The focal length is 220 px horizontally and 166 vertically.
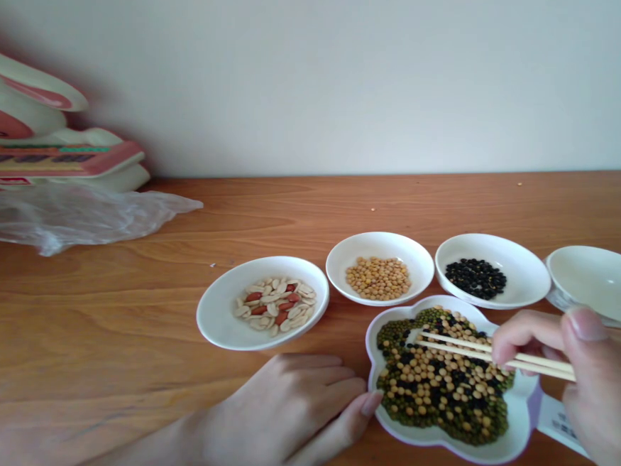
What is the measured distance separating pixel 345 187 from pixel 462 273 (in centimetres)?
30.5

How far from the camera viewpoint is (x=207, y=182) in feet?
1.74

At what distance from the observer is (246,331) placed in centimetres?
24.4

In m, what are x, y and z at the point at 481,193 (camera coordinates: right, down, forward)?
(0.330, -0.105, 0.366)

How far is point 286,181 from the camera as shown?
0.49 meters

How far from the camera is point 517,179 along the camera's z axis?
15.15 inches

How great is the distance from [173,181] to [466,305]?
0.61m

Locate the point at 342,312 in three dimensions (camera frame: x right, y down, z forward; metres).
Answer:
(0.038, 0.123, 0.252)

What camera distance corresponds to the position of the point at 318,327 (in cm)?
24.2

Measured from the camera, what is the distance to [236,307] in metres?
0.26

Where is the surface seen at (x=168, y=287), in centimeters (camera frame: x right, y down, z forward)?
(-17.1, 9.2, 33.1)

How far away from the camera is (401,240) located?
0.25m

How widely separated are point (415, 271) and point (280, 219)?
25.2cm

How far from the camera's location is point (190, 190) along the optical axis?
1.673 ft

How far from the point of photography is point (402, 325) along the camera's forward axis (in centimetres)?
21.3
